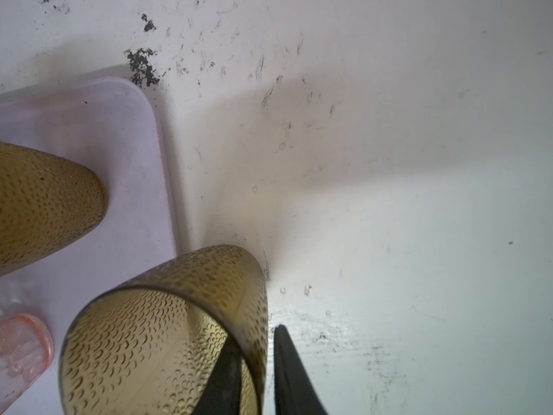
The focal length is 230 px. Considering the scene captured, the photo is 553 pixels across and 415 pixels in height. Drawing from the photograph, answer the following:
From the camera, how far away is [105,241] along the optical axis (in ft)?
0.577

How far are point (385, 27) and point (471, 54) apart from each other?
0.171 ft

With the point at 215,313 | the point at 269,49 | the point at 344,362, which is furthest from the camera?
the point at 344,362

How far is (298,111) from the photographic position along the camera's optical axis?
0.157 metres

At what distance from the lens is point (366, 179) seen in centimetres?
15.9

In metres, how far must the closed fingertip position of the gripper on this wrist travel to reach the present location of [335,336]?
0.101

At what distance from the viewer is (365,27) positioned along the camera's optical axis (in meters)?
0.149

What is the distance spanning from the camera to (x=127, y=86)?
0.518ft

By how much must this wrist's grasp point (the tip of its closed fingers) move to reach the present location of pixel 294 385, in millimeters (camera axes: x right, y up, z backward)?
(13, 3, 29)

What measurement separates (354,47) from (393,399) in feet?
0.745

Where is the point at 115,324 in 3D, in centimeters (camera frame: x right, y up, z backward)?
(-7.2, -4.9, -10.0)

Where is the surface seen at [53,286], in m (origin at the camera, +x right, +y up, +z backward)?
(-0.192, -0.063, -0.186)

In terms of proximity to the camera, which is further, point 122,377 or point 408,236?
point 408,236

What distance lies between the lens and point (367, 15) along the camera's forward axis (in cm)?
14.8

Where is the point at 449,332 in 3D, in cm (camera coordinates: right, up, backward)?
(11.4, -7.8, -16.7)

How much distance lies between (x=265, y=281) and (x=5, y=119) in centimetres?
24.0

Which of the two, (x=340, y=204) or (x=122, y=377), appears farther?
(x=340, y=204)

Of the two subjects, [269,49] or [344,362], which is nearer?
[269,49]

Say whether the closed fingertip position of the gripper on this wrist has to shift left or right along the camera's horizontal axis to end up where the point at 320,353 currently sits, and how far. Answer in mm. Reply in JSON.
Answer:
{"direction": "right", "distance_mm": 40}

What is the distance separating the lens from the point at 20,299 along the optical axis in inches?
7.53

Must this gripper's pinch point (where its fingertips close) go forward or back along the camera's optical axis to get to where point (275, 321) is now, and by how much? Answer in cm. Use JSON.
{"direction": "forward", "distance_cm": 8.0}

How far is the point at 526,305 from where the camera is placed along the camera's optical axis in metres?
0.161

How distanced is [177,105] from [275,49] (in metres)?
0.077

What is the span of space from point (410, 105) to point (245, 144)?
0.107m

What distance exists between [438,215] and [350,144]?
70 millimetres

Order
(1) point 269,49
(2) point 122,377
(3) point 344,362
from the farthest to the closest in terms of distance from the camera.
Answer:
(3) point 344,362 > (1) point 269,49 > (2) point 122,377

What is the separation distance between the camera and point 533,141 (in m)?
0.150
